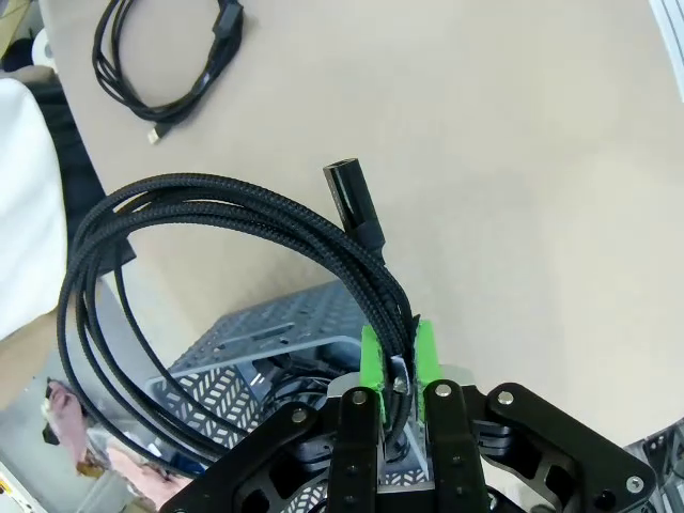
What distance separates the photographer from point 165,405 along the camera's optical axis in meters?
0.32

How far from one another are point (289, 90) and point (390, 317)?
0.25m

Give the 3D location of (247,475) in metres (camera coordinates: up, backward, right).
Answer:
(-0.051, -0.082, -0.023)

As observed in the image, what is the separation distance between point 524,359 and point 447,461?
1.112 feet

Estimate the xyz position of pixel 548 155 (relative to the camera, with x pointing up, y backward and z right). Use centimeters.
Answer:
(9.1, -29.0, 17.5)

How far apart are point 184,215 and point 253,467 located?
93mm

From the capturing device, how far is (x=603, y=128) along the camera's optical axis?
27.0cm

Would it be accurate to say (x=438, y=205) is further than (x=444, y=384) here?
Yes

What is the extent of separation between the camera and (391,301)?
0.14 m

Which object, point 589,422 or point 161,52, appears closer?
point 161,52

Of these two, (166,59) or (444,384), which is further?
(166,59)

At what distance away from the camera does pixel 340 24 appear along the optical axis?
0.28 metres

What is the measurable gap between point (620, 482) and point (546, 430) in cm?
2.6

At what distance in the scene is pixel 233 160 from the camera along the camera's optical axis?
13.54 inches

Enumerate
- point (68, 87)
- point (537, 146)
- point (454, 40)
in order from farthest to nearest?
point (68, 87)
point (537, 146)
point (454, 40)

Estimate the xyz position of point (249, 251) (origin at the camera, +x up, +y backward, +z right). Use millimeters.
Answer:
(11, -378, -93)

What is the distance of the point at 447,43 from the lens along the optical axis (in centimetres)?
27.1

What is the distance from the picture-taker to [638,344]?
33.7 cm

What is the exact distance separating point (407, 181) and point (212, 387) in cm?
29.3

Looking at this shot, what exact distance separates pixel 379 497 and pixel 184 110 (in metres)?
0.35

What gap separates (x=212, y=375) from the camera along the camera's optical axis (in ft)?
1.30

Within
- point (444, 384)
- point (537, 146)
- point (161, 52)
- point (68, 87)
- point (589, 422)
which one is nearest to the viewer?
point (444, 384)

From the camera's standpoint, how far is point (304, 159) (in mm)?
332
